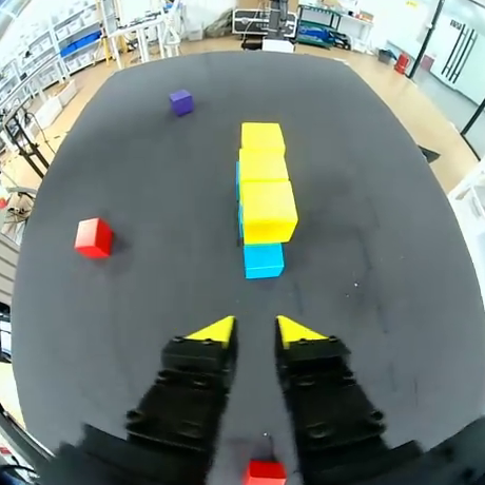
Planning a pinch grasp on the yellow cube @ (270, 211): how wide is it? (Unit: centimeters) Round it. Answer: It's about 3 centimeters across.
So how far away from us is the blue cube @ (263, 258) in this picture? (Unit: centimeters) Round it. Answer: I'd estimate 18 centimeters.
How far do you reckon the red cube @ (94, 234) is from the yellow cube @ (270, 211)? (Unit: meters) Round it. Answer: Straight line: 0.17 meters.
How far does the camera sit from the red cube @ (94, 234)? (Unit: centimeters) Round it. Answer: Roughly 17 centimeters from the viewpoint.
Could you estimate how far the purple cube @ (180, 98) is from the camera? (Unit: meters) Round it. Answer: I'd estimate 0.27 meters.
